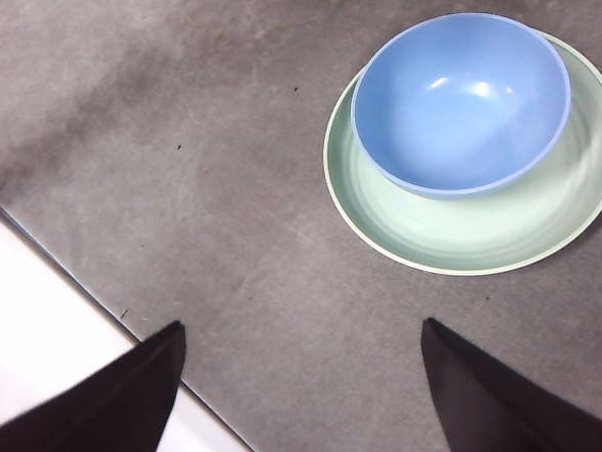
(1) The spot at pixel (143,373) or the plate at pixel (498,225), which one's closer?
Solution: The spot at pixel (143,373).
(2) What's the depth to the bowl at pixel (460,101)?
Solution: 365 millimeters.
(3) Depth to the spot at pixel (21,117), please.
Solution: 519 millimeters.
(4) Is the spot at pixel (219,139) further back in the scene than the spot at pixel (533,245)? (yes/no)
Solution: Yes.
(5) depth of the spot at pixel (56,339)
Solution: 404 millimeters.
